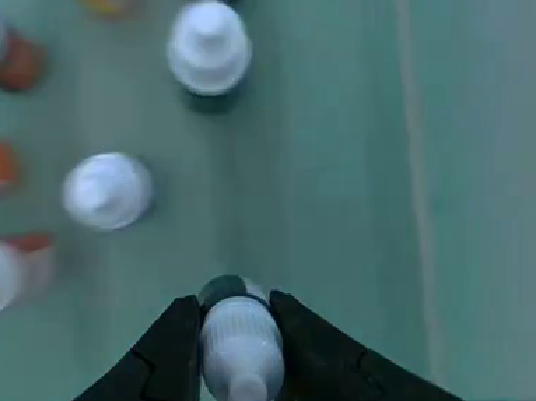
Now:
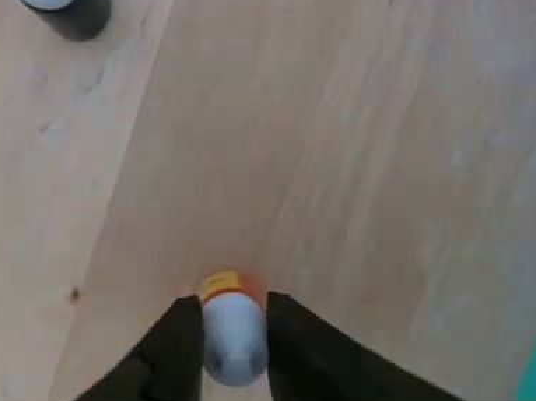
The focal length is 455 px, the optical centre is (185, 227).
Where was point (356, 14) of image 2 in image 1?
out of view
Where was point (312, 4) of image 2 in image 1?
out of view
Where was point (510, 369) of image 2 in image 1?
out of view
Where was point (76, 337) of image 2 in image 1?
out of view
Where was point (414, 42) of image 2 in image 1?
out of view
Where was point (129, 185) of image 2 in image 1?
out of view
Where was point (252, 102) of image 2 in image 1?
out of view
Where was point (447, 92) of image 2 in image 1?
out of view
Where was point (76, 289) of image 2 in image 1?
out of view
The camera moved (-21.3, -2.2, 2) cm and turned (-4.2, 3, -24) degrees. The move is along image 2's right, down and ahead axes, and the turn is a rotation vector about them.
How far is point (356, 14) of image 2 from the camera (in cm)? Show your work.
In image 1: out of view, so can't triangulate
Depth by eye ≈ 12.0 cm
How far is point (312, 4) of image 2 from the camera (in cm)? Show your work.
In image 1: out of view, so can't triangulate
Depth by eye ≈ 12.0 cm
